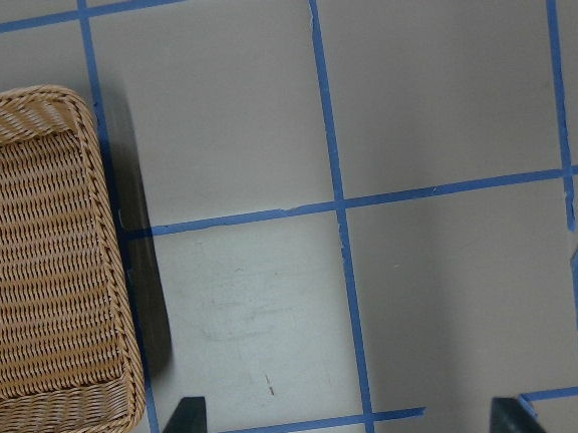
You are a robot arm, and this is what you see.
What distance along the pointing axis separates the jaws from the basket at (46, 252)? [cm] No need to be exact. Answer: approx. 34 cm
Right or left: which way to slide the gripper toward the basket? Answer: left
